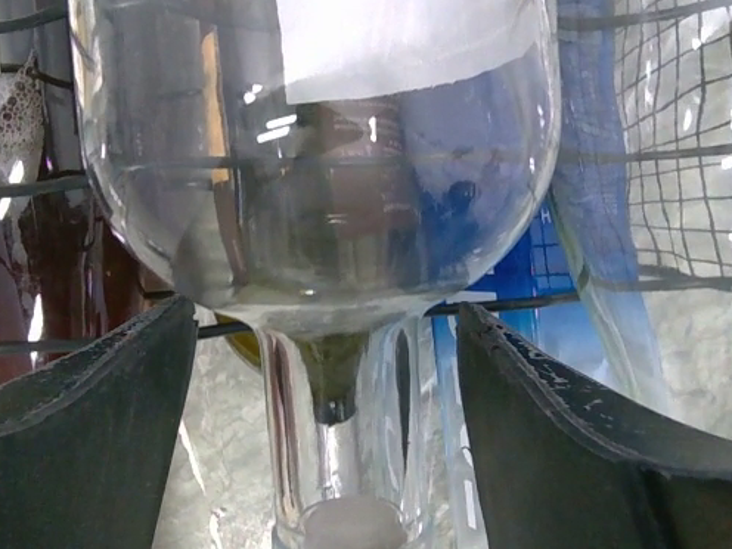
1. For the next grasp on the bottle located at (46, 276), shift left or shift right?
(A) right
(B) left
(B)
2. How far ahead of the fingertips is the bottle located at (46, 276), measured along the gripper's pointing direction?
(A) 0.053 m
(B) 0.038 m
(B)
